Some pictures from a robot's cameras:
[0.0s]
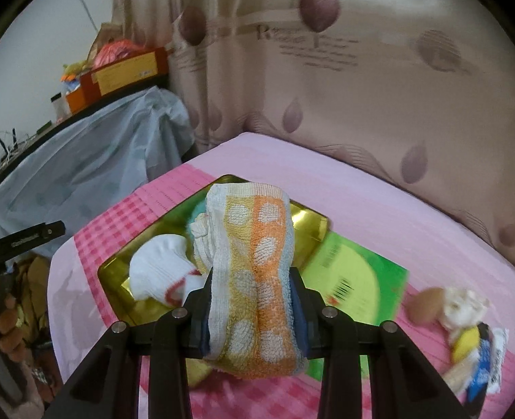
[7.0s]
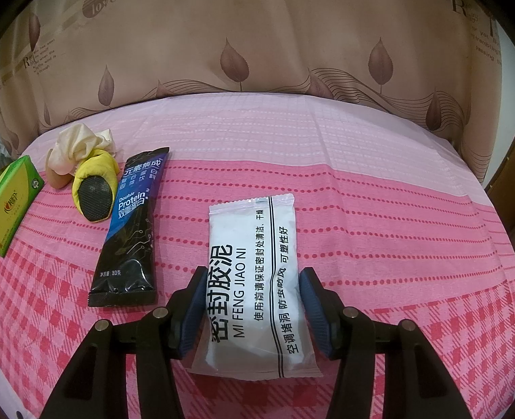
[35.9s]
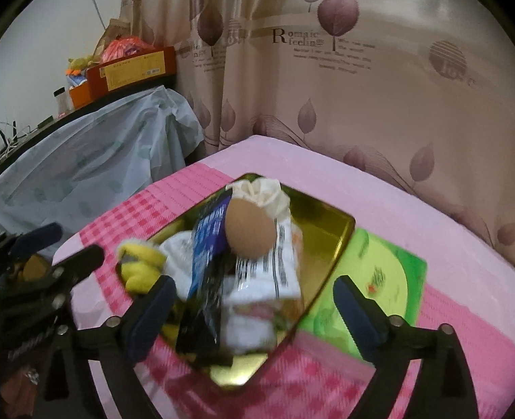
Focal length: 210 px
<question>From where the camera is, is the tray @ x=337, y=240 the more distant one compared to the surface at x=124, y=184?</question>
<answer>no</answer>
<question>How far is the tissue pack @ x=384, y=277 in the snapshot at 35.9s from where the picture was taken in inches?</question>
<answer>5.9 inches</answer>
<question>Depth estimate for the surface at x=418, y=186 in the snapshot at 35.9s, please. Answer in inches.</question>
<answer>13.2 inches</answer>
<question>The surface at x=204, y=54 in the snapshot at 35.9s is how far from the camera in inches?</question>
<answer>16.9 inches</answer>
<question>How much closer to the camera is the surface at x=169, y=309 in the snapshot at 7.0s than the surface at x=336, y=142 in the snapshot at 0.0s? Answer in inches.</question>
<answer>13.2 inches</answer>
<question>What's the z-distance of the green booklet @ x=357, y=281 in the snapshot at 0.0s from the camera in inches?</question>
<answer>6.0 inches</answer>
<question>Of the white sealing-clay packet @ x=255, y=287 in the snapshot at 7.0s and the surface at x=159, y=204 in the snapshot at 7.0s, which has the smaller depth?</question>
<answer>the white sealing-clay packet @ x=255, y=287 in the snapshot at 7.0s</answer>
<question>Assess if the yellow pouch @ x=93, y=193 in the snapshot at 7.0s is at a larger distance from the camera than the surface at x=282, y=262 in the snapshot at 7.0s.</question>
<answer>yes</answer>
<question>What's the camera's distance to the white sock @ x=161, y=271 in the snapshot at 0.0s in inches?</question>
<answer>7.7 inches</answer>
